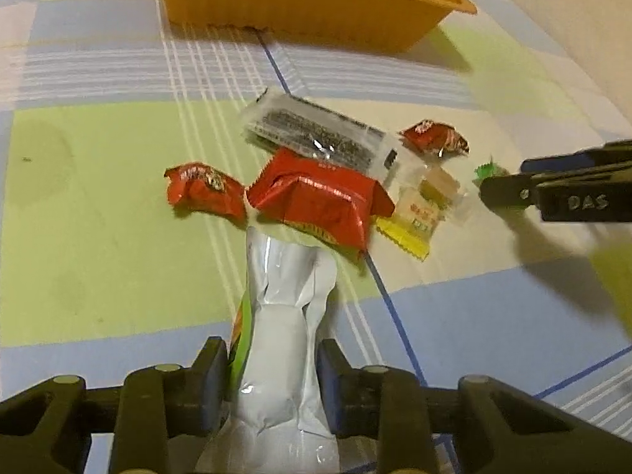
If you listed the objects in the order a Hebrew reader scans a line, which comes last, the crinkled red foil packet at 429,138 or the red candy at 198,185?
the red candy
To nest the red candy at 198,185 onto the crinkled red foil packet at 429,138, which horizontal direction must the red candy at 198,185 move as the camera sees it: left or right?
right
